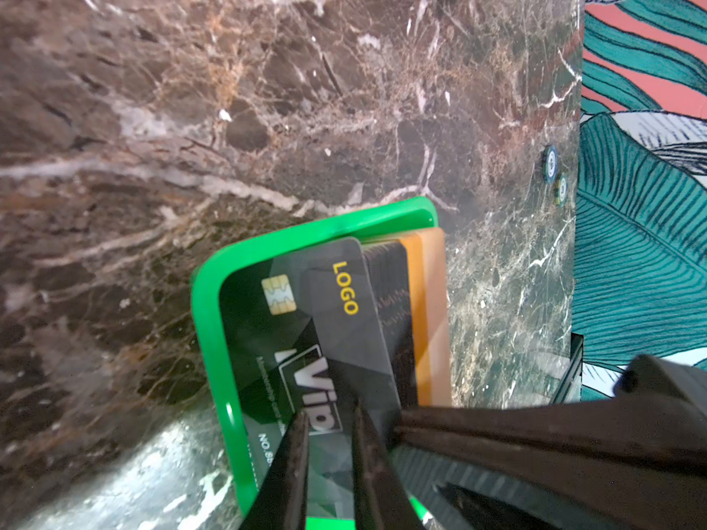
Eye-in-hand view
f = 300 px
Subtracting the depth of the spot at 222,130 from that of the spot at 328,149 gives 0.033 m.
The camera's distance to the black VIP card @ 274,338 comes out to 0.092 m.
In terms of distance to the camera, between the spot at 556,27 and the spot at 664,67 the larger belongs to the spot at 664,67.
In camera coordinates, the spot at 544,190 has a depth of 0.352 m.
